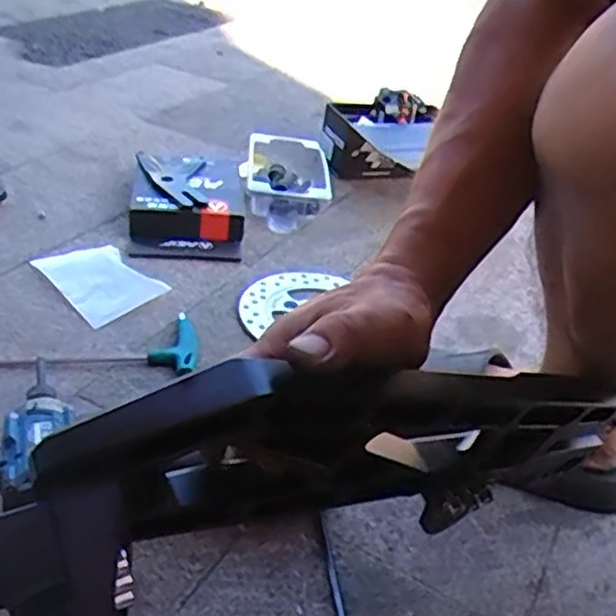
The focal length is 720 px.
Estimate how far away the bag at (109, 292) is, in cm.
79.4
